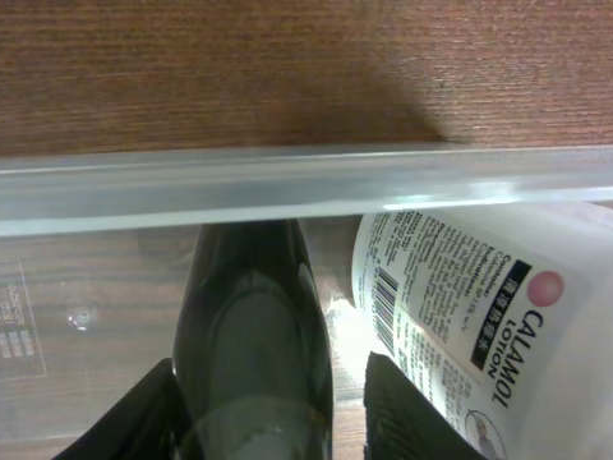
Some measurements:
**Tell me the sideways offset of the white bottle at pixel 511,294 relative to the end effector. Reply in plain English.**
The left/right displacement of the white bottle at pixel 511,294 relative to the tool tip is 0.049 m right.

